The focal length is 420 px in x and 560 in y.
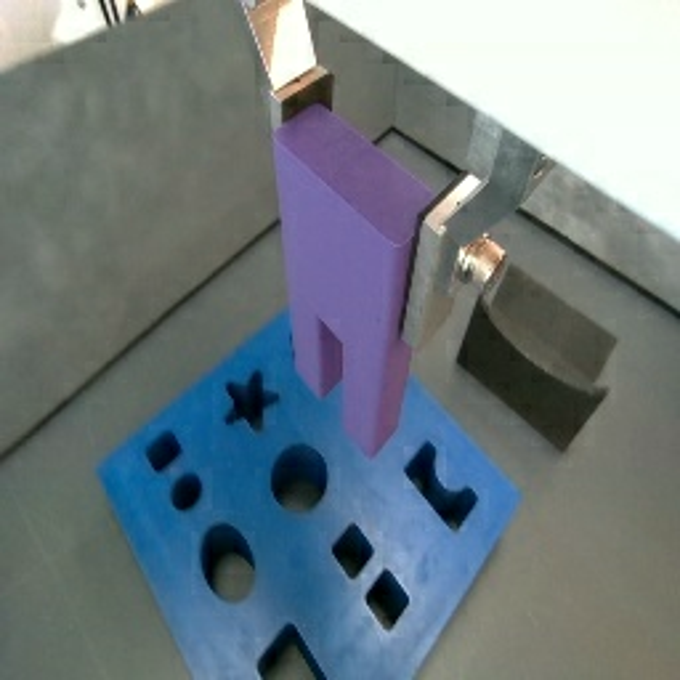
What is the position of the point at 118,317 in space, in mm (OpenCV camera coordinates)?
(-213, -19, 413)

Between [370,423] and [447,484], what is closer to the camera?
[370,423]

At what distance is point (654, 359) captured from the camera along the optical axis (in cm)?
45.2

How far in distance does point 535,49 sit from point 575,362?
43.3cm

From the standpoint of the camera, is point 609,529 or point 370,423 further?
point 609,529

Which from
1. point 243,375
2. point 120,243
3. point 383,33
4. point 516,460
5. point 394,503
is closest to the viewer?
point 383,33

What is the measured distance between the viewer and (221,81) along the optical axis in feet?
1.55

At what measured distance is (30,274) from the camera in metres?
0.37

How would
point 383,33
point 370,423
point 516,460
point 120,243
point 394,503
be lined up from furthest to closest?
point 120,243 → point 516,460 → point 394,503 → point 370,423 → point 383,33

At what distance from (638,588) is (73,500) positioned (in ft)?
1.54

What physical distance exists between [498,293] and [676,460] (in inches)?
8.01

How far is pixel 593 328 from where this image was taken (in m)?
0.42

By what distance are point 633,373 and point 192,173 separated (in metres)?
0.50

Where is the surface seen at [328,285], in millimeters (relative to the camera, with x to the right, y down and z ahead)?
(-1, -15, 150)

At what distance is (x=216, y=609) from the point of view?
0.874ft

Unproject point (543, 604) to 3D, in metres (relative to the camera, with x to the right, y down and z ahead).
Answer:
(0.167, 0.155, 0.325)

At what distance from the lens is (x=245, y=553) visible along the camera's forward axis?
317 millimetres

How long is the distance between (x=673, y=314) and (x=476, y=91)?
56.0 centimetres

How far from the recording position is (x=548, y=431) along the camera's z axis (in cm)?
39.1

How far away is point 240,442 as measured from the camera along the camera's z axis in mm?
324

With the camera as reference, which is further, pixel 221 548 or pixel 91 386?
pixel 91 386

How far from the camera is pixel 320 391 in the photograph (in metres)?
0.21

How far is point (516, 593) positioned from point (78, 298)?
0.43 m
